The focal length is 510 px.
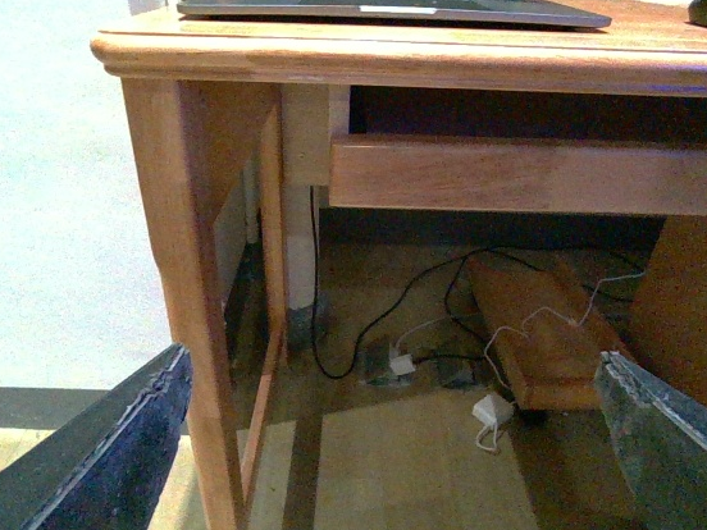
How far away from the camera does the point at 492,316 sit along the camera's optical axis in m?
1.135

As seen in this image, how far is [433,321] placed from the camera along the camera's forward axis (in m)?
1.183

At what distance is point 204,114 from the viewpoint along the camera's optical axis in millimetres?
365

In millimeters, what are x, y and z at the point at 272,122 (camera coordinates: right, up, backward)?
(-130, 228, -813)

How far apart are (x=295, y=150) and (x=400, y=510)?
606mm

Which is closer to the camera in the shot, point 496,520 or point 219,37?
point 219,37

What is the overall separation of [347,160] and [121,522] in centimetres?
27.6

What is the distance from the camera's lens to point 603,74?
0.299 meters

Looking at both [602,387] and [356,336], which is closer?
[602,387]

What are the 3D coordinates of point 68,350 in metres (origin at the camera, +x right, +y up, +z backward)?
(-0.442, -0.132, -0.784)

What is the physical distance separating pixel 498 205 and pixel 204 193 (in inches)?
8.41

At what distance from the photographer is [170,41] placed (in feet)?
0.930

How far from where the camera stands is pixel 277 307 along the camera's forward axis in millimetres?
1012

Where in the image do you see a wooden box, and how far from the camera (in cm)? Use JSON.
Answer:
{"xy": [541, 342], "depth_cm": 106.5}

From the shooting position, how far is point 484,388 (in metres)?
1.020

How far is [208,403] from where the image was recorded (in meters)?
0.465

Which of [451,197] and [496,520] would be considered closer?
[451,197]

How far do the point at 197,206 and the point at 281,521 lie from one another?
24.21 inches
